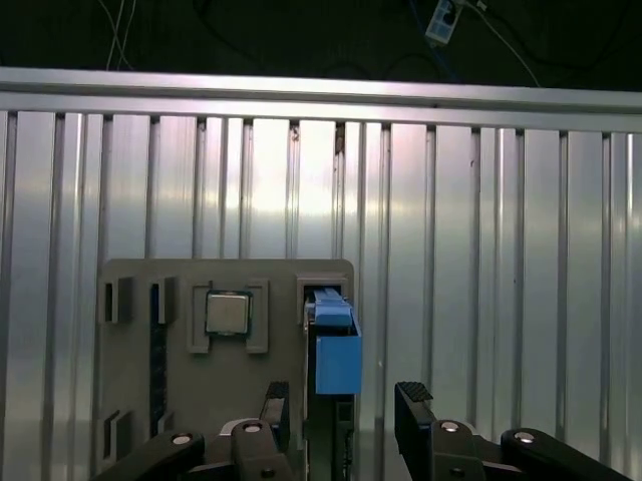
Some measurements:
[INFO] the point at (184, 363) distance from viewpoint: 327 mm
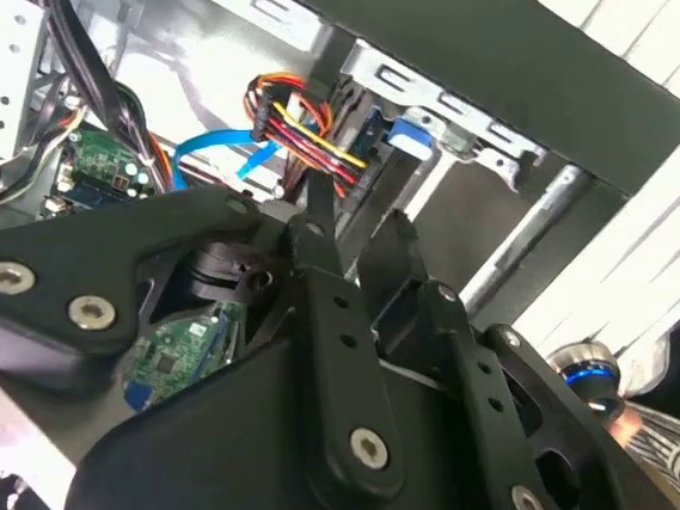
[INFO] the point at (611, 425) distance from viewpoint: 453 mm
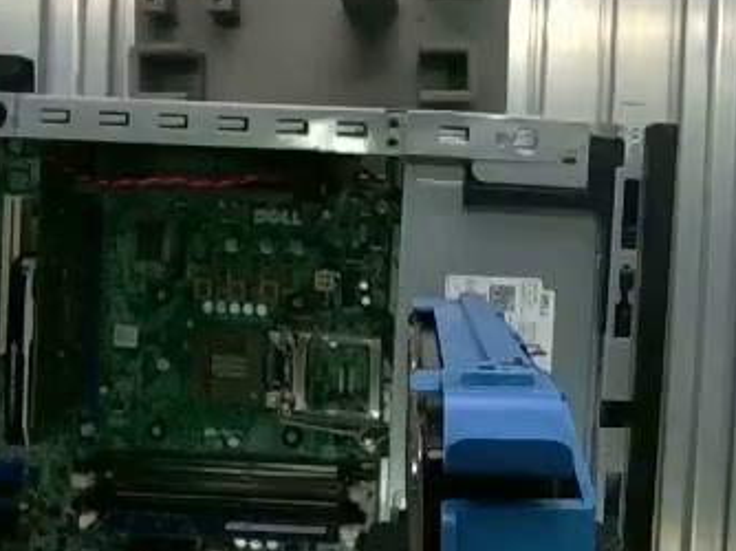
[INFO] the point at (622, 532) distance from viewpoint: 334 mm
